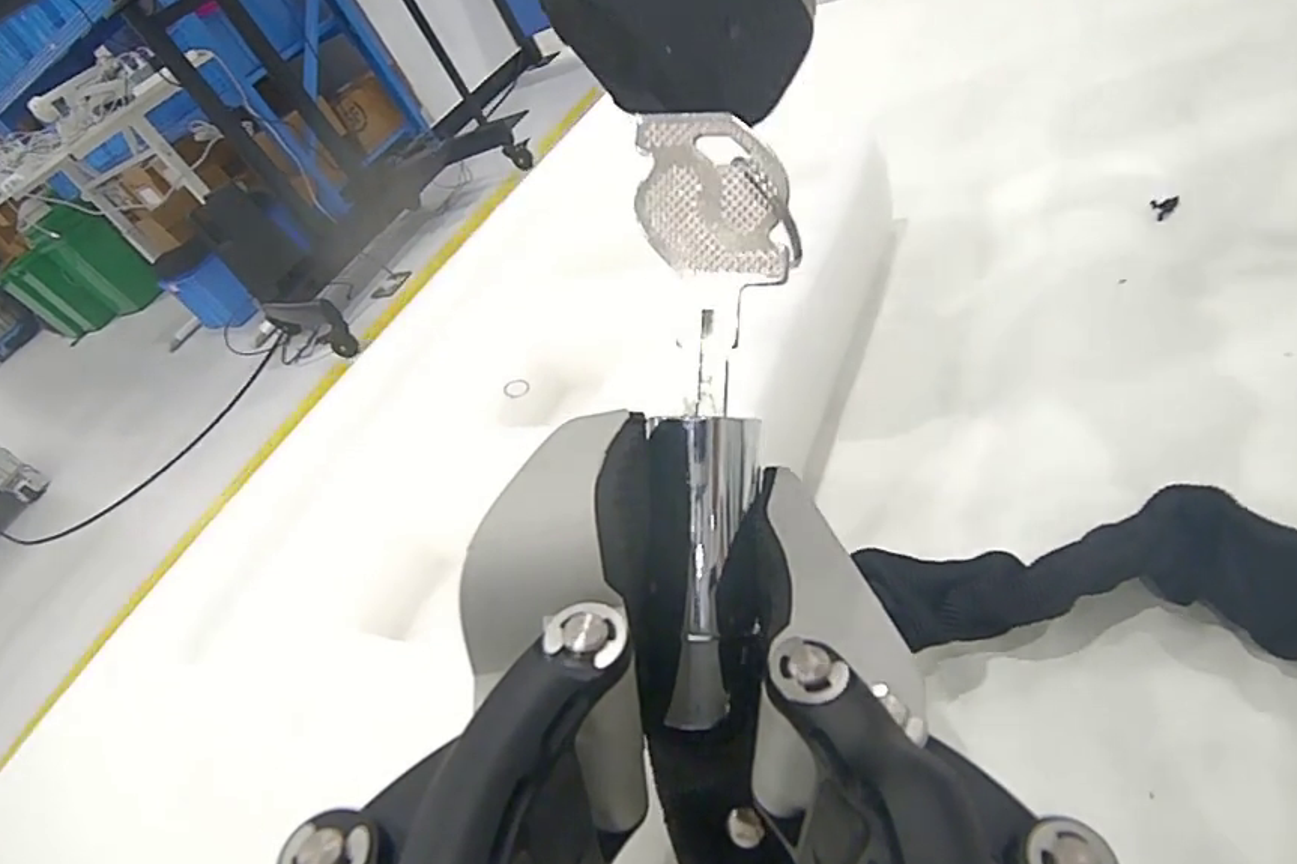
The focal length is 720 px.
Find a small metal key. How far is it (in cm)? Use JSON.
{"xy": [713, 221], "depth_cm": 11.3}
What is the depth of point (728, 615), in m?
0.107
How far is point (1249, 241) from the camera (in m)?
0.250
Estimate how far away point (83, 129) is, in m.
2.106
